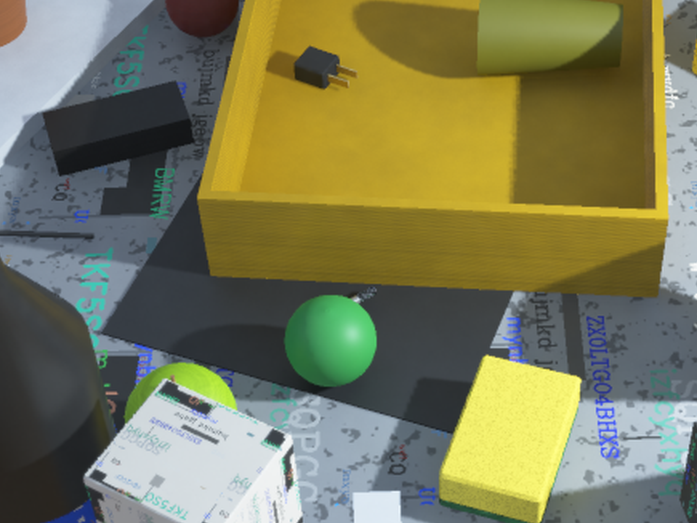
[request] distance camera the ball at [330, 340]
[reply] Approx. 0.985m.
[request] What's the distance between pixel [569, 109] and the ball at [330, 340]?
[reply] Approx. 0.308m.
[request] Estimate the camera's range to pixel [273, 45].
[reply] Approx. 1.249m.
[request] What depth would a depth sensor at the camera report for pixel [596, 158]?
[reply] Approx. 1.148m.
[request] Estimate depth: pixel [15, 61].
[reply] Approx. 1.235m.
[request] How far is pixel [165, 95] from me, looking through this camera?
[reply] Approx. 1.187m.
[request] How much is the distance from pixel [15, 61] to pixel [273, 45]?
[reply] Approx. 0.197m.
[request] Compute the norm of the vector from pixel [652, 283] to pixel [76, 270].
[reply] Approx. 0.390m.
